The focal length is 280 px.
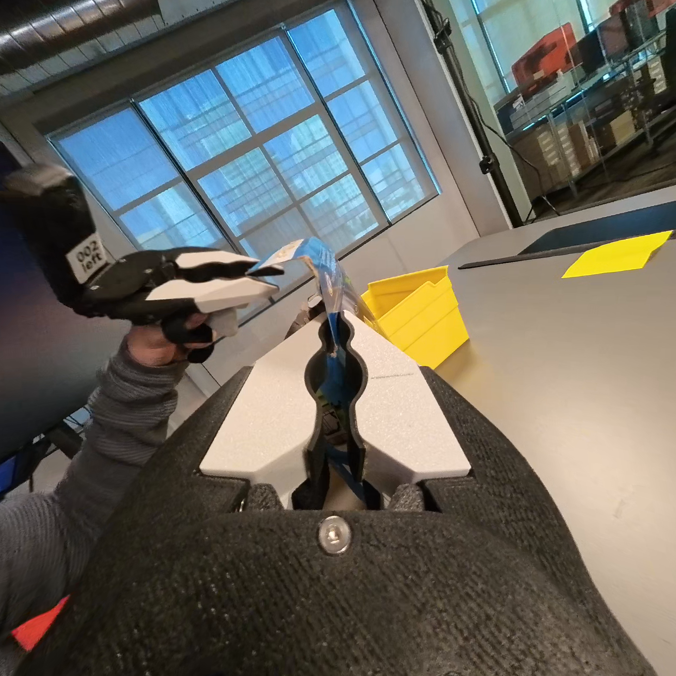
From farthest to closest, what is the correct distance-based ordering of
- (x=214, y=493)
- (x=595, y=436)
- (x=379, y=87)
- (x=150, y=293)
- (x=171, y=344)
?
1. (x=379, y=87)
2. (x=171, y=344)
3. (x=150, y=293)
4. (x=595, y=436)
5. (x=214, y=493)

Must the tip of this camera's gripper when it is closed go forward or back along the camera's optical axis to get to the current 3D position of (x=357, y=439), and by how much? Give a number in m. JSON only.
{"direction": "back", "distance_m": 0.081}

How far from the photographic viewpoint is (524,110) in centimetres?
274.0

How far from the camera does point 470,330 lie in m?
0.391

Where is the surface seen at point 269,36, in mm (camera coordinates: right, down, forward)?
(-632, -2795, 2632)

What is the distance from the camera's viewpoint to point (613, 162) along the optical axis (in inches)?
122.03

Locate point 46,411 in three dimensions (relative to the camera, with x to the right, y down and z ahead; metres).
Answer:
(-1.195, 0.303, 1.163)

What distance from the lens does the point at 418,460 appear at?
0.218ft

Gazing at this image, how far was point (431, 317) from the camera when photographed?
341mm

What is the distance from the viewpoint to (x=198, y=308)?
0.223 metres

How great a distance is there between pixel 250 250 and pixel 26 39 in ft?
5.556

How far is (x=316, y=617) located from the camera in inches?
1.62

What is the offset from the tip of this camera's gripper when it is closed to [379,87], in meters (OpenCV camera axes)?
(0.437, -2.611, 2.818)

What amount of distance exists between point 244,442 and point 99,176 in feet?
11.009

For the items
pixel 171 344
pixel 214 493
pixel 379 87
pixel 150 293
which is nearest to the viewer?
pixel 214 493

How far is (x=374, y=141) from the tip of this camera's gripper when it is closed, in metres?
3.570

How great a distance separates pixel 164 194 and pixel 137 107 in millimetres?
684

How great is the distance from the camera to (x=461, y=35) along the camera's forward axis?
8.614 feet

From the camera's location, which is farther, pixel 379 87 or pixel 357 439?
pixel 379 87

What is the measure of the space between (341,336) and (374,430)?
0.187 ft

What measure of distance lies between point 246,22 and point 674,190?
11.662 feet

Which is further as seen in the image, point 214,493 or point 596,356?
point 596,356

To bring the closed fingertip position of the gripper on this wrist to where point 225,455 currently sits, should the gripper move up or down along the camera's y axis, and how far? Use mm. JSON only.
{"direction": "down", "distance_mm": 42}

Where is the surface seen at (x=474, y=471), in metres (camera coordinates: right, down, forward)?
(0.031, 0.030, 0.064)

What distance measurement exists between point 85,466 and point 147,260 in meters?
0.264

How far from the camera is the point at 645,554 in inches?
5.21

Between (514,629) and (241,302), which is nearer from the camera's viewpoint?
(514,629)
